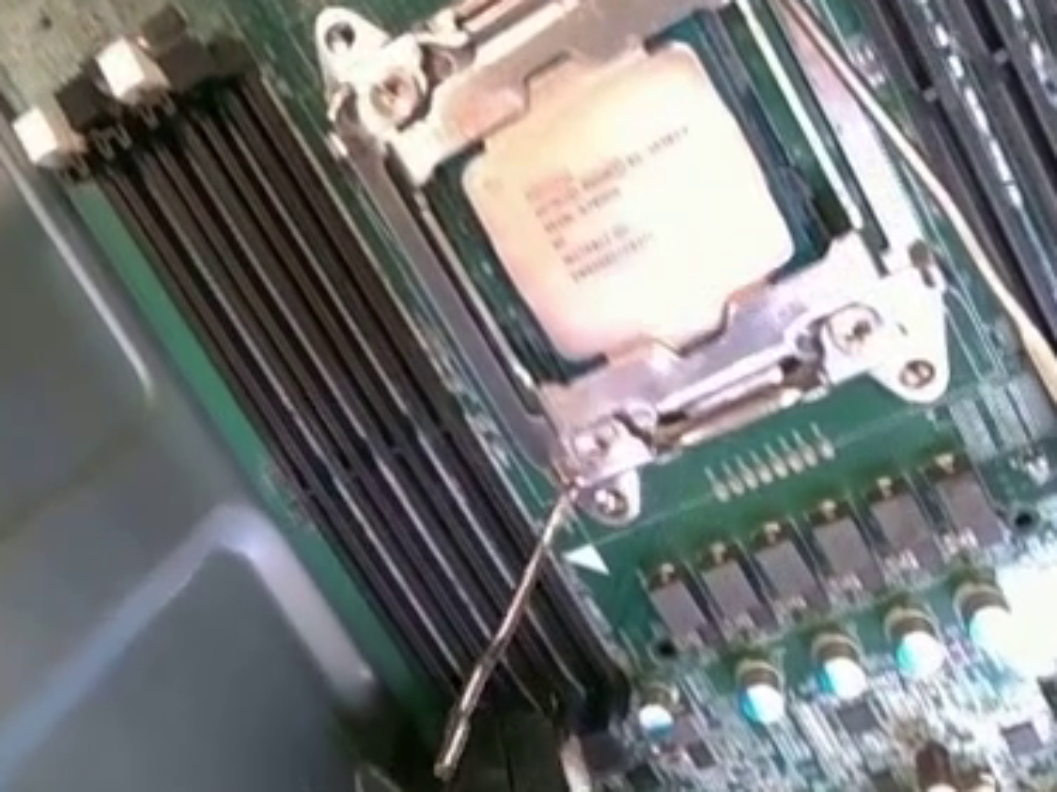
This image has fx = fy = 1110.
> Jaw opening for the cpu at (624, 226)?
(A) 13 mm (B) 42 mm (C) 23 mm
(B)
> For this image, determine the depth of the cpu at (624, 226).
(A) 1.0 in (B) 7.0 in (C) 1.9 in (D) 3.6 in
(B)
